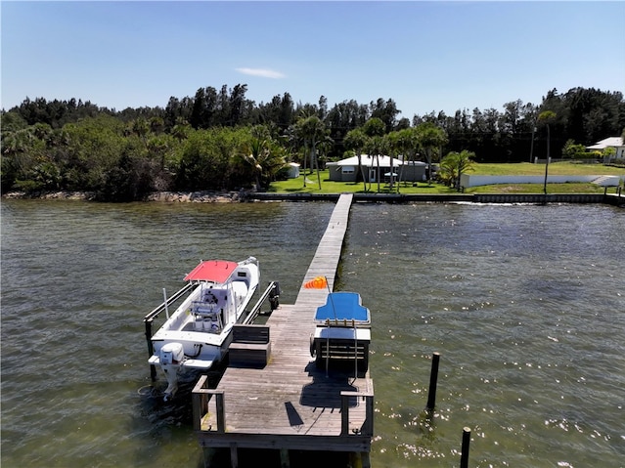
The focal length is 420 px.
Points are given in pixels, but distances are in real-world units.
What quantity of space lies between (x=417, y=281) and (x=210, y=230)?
1807 centimetres

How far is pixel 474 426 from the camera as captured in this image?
10.6 metres

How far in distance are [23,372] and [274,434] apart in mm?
9730

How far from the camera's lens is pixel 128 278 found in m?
21.4

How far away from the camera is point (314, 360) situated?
1138 cm

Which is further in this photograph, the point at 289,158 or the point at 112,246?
the point at 289,158

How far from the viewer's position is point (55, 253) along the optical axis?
26379mm

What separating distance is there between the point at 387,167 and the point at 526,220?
1026 inches

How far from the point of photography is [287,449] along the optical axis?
8.74 metres

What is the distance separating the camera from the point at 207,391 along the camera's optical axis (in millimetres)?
8698

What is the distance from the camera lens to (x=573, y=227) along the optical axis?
34.0 meters

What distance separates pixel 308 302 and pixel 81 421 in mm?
8008

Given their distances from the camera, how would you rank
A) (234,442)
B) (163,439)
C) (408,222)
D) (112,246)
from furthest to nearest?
(408,222), (112,246), (163,439), (234,442)

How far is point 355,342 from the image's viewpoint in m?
10.4

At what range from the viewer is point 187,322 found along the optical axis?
44.3 ft

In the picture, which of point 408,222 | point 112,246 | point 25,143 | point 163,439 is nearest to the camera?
point 163,439

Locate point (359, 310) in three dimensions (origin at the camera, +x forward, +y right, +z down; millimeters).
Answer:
(11053, 1250, 2031)

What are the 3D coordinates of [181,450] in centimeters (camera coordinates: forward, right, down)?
(986, -311, 515)

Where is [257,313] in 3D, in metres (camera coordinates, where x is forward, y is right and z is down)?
(15.53, -2.05, 2.96)

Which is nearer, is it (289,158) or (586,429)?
(586,429)

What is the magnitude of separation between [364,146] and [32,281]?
36625mm

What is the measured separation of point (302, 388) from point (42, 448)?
6492 mm

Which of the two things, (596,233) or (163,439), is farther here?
(596,233)
